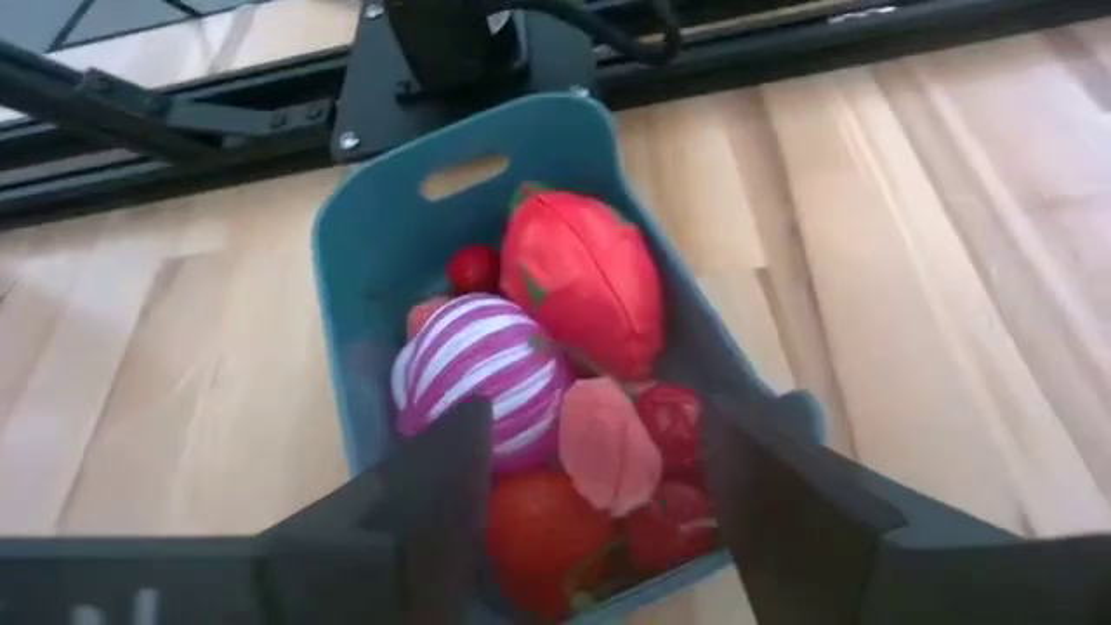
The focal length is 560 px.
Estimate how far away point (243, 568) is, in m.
0.034
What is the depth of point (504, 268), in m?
0.182
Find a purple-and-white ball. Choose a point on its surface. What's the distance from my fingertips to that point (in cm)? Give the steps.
Where the fingertips would meet: at (605, 412), depth ≈ 10.9 cm
Purple-and-white ball: at (479, 353), depth ≈ 14.8 cm
Ahead = object depth − fingertip depth = 14.8 − 10.9 = 3.9 cm
Right of the fingertips ≈ -2.9 cm
Down from the fingertips ≈ -0.9 cm
Total distance = √(ahead² + right² + down²) = √(3.9² + (-2.9)² + (-0.9)²) = 4.9 cm
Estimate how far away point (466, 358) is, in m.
0.148
